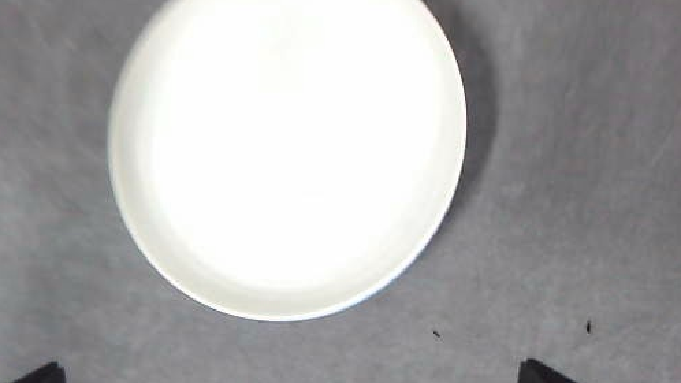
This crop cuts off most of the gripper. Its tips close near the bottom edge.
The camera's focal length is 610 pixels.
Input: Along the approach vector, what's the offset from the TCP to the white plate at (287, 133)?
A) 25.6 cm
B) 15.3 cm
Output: A) 25.6 cm
